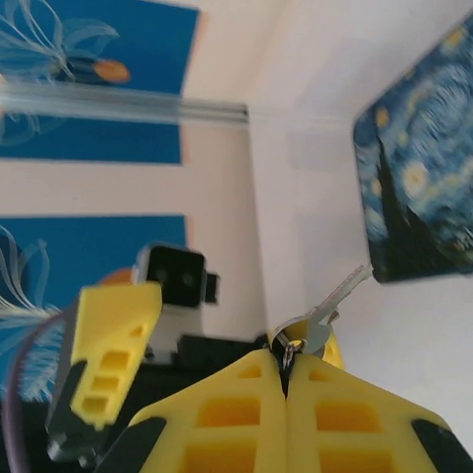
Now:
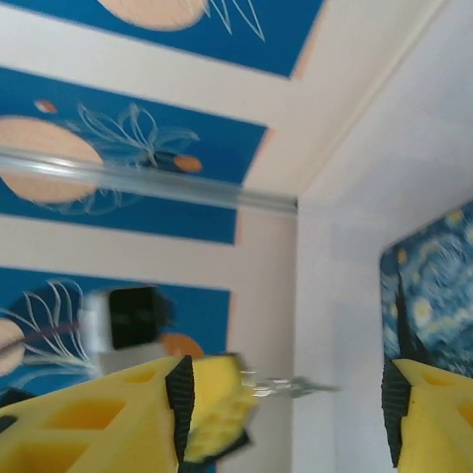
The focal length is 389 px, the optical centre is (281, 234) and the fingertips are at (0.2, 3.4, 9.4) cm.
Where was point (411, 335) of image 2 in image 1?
[401, 211]
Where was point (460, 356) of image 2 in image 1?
[472, 219]
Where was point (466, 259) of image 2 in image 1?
out of view
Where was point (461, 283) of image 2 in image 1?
[469, 125]
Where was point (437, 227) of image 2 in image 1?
[429, 62]
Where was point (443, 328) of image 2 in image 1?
[446, 189]
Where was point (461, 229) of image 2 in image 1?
[465, 52]
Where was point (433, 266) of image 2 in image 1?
[427, 116]
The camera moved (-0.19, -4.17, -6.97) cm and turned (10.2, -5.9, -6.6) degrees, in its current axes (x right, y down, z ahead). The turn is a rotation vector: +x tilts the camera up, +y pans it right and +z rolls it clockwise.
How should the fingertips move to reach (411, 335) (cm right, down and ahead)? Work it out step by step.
Match in image 1: (401, 211)
Lens distortion: small
With the camera's turn undone = (401, 211) rotated by (-10.2, 5.9, 6.6) degrees = (446, 298)
Shift in y = 298 − 335 = -37 px
Pixels from centre = 298 − 234 = 64 px
Depth = (focal length × move down − pixels from centre × move ahead) ÷ shift = (389 × (-4.17) − 64 × (-6.97)) ÷ (-37) = (-1622.13 − (-446.08)) ÷ (-37) = -1176.05 ÷ (-37) = 31.8 cm
Right of the camera = (x − centre x) × depth ÷ focal length = (411 − 281) × 31.8 ÷ 389 = 10.6 cm
Down from the camera = (y − centre y) × depth ÷ focal length = (335 − 234) × 31.8 ÷ 389 = 8.3 cm
From the fingertips = (right, down, depth) − fingertips = (10.6, 8.3, 31.8) − (0.2, 3.4, 9.4) = (10.4, 4.9, 22.4) cm
Is that point where the fingertips would close? no
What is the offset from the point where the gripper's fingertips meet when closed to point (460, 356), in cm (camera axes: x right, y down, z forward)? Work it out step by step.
Match in image 1: (472, 219)
Lens distortion: small
With the camera's turn undone = (472, 219) rotated by (-10.2, 5.9, 6.6) degrees = (524, 316)
Shift in x = 524 − 460 = 64 px
Pixels from centre = 524 − 281 = 243 px
Depth = (focal length × move right − pixels from centre × move ahead) ÷ shift = (389 × (-0.19) − 243 × (-6.97)) ÷ 64 = (-73.91 − (-1693.71)) ÷ 64 = 1619.8 ÷ 64 = 25.3 cm
Right of the camera = (x − centre x) × depth ÷ focal length = (460 − 281) × 25.3 ÷ 389 = 11.6 cm
Down from the camera = (y − centre y) × depth ÷ focal length = (356 − 234) × 25.3 ÷ 389 = 7.9 cm
From the fingertips = (right, down, depth) − fingertips = (11.6, 7.9, 25.3) − (0.2, 3.4, 9.4) = (11.4, 4.5, 15.9) cm
Is that point where the fingertips would close? no
